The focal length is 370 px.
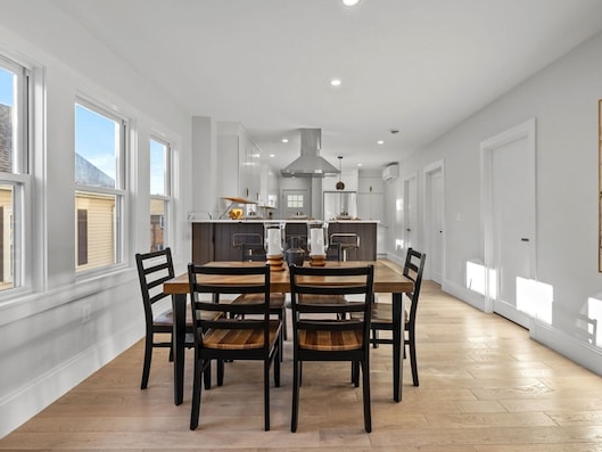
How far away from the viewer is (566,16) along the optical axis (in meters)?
2.43

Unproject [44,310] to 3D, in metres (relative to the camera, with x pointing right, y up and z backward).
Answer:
(-1.57, -0.52, -2.33)

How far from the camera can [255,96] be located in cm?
420

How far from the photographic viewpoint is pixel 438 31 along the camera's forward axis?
2.67 metres

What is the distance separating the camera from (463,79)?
355 cm

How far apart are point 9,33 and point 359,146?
5.59 metres

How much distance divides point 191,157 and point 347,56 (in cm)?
272

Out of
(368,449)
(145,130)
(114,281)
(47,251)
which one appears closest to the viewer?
(368,449)

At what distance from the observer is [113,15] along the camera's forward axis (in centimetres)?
258

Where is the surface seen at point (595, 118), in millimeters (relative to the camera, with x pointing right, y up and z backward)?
(2230, 809, -2703)

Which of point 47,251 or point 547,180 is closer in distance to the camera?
point 47,251

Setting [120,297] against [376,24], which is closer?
[376,24]

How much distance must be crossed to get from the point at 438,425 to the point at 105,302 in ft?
8.47

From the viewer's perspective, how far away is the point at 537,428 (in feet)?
6.43

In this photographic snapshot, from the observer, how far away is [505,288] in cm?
413

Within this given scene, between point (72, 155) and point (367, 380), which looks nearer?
point (367, 380)

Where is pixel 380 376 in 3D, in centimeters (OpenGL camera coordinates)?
(58, -108, -262)

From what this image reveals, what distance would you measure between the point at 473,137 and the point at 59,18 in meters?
4.48

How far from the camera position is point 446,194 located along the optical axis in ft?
18.8

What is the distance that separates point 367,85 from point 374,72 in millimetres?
358

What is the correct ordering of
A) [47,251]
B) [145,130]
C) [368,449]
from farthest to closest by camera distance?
1. [145,130]
2. [47,251]
3. [368,449]

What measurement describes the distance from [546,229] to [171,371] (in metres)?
3.41

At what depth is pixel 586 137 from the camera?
280 cm
